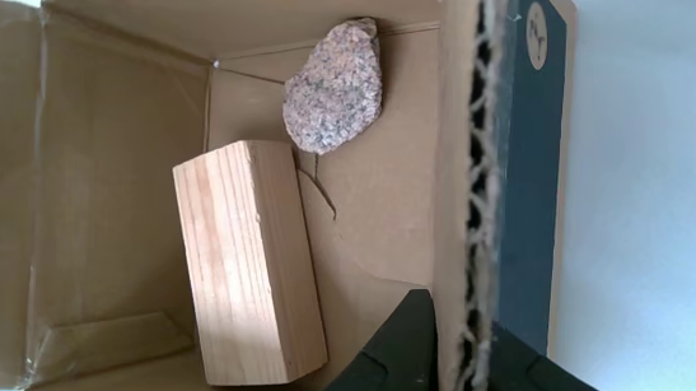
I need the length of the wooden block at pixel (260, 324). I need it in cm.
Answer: 11.9 centimeters
